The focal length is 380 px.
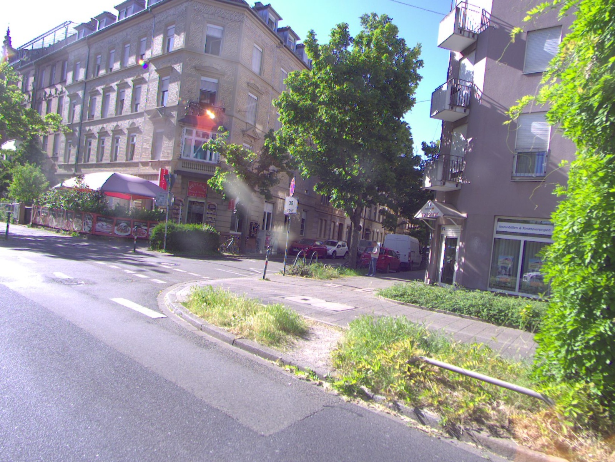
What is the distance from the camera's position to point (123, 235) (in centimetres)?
2064

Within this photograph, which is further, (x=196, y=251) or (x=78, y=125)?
(x=78, y=125)

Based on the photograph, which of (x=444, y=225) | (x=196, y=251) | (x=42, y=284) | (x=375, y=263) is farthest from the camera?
(x=196, y=251)

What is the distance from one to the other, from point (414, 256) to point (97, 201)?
786 inches

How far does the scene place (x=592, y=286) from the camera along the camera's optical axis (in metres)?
3.35

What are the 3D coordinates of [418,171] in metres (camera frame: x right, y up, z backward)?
(9.05, 4.63, -30.64)

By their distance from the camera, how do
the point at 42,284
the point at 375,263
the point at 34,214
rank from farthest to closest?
the point at 34,214, the point at 375,263, the point at 42,284

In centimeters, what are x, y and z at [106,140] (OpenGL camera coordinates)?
(-1627, 707, -3188)

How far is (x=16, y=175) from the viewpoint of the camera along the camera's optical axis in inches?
1150

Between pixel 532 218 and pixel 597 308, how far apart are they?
10780 mm

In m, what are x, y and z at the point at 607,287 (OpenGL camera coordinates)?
(2.72, -0.49, -3.29)

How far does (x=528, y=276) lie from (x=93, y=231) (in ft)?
63.7

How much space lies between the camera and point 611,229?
336 cm

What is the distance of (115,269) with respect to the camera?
1064cm

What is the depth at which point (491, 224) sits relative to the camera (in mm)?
13324

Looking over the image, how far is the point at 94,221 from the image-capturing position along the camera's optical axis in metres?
19.3

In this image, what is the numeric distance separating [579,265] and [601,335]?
67 cm

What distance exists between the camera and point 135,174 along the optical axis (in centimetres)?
2837

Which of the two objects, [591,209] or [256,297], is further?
[256,297]

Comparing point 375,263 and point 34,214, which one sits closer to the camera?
point 375,263

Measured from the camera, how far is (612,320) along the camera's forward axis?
3.36 m

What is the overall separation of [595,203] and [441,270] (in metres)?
12.7

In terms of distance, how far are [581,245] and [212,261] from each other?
1480cm
